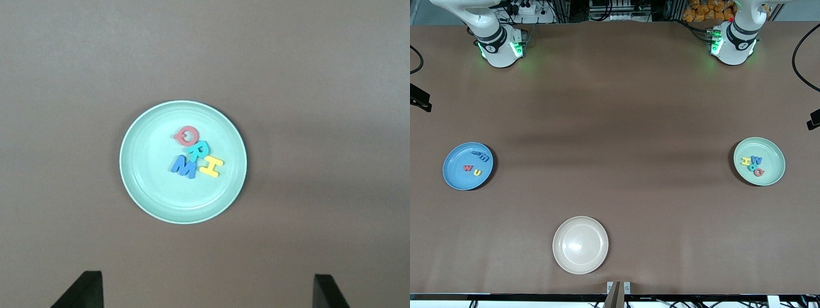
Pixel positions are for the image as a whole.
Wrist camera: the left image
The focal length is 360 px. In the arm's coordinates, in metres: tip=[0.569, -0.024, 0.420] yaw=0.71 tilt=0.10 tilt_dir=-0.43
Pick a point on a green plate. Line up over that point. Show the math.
Green plate: at (143, 183)
Where the gripper would land: (214, 149)
Error right in the image ~ -0.116 m
Error up in the image ~ -0.049 m
Image right, in the arm's axes = (cos(yaw), sin(yaw)) = (cos(0.71), sin(0.71)) = (0.758, 0.652)
Image up, in the arm's axes = (-sin(yaw), cos(yaw)) = (-0.652, 0.758)
Move = error right * image right + error up * image up = -0.116 * (0.758, 0.652) + (-0.049) * (-0.652, 0.758) = (-0.056, -0.113) m
New position = tip + move = (0.569, -0.024) + (-0.056, -0.113) = (0.513, -0.137) m
Distance to move = sqrt((-0.056)**2 + (-0.113)**2) = 0.126 m
Lined up to begin with (within 0.02 m)? 0.126 >= 0.02, so no
